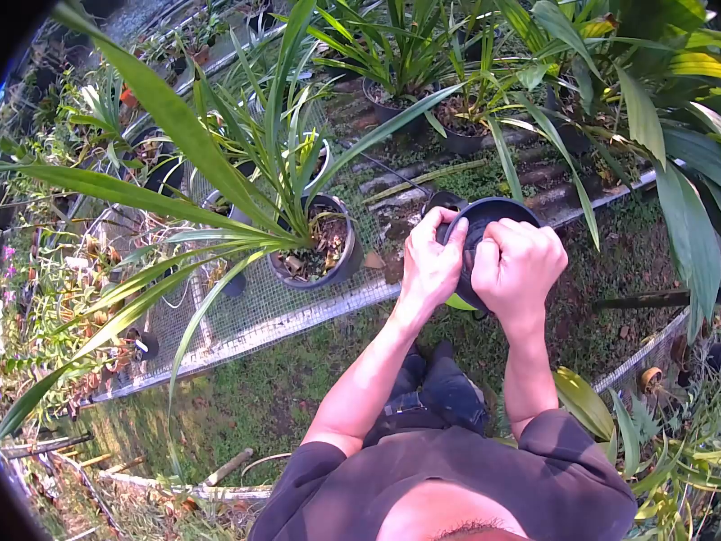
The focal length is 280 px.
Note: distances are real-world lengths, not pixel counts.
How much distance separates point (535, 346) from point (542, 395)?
9.7 cm

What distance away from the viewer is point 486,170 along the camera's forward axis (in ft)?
2.281

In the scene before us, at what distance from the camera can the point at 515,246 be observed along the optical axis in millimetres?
220

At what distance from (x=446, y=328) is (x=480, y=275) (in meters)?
1.161

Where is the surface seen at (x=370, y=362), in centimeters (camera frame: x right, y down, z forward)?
(1.2, 11.8, 34.2)

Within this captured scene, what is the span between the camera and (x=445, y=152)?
0.730 meters

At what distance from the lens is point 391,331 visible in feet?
1.066

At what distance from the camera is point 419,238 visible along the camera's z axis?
316mm

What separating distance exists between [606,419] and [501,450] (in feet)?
1.566

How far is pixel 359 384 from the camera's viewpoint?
349 millimetres

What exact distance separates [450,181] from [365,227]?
267mm

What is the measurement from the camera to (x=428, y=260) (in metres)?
0.304

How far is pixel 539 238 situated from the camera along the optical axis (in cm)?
21.8

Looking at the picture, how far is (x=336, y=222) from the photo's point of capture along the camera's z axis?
25.75 inches

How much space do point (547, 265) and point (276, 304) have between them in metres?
0.725

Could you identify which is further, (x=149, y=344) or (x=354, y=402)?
(x=149, y=344)

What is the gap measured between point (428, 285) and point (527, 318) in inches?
4.50

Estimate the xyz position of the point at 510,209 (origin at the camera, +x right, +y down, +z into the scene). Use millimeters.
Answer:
(190, -80, 311)

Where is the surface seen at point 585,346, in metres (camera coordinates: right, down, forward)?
(1.246, 0.423, 1.122)
